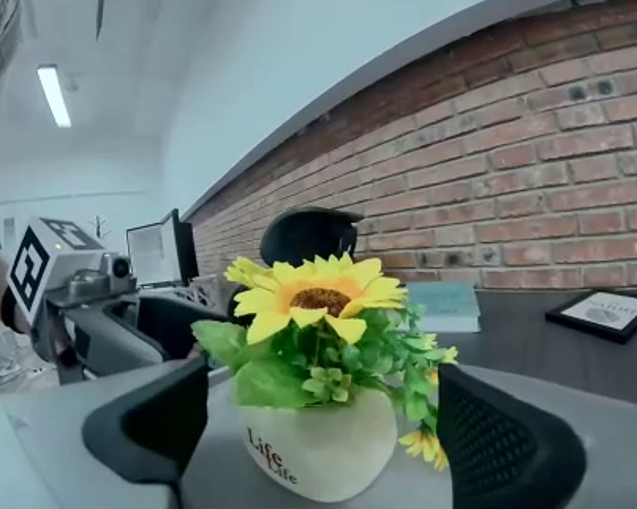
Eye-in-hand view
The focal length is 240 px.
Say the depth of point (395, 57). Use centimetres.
52.4 cm
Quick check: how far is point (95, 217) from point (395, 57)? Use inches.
156.8 in
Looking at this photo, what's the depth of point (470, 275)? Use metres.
0.570 m
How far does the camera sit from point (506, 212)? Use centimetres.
48.4 cm
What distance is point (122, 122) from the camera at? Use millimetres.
2561 mm
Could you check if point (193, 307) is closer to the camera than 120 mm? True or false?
false
